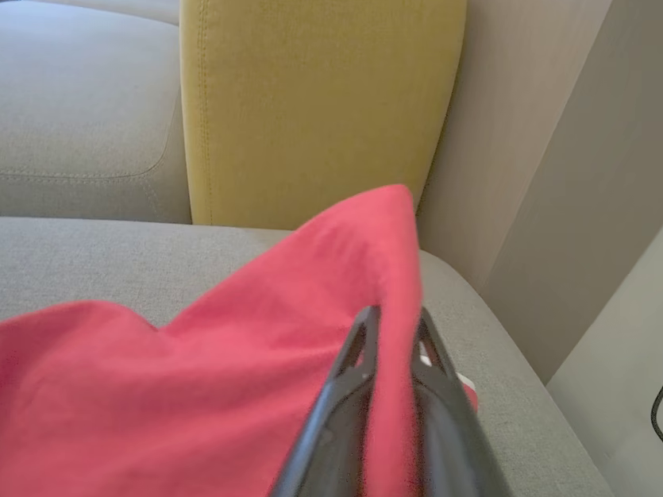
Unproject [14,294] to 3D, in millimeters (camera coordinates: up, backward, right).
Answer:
(-29, -265, -196)

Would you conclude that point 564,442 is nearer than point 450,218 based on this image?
Yes

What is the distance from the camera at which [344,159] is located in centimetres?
48.2

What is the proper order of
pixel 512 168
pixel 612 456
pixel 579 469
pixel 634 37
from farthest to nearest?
1. pixel 612 456
2. pixel 512 168
3. pixel 634 37
4. pixel 579 469

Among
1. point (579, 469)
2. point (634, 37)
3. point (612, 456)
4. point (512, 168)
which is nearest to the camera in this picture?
point (579, 469)

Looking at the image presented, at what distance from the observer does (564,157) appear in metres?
0.356

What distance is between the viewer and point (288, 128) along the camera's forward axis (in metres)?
0.452

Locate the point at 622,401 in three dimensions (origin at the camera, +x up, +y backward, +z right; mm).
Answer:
(-205, -458, 391)

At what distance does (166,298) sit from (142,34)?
3.361ft

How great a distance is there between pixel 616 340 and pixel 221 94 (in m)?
0.579

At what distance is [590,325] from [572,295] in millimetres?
99

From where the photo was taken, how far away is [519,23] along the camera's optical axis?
382mm

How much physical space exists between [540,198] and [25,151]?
0.576 meters

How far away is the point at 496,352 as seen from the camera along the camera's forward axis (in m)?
0.302

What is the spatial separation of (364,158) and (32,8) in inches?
41.11

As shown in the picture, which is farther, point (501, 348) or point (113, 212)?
point (113, 212)

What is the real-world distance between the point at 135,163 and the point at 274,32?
10.42 inches

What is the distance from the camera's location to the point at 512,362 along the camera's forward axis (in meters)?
0.297

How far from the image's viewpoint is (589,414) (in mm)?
505

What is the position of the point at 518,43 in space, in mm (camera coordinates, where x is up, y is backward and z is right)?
(205, -384, 185)

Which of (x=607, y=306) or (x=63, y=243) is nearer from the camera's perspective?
(x=63, y=243)

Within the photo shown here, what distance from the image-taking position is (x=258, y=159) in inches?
18.43

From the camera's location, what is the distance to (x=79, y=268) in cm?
29.9
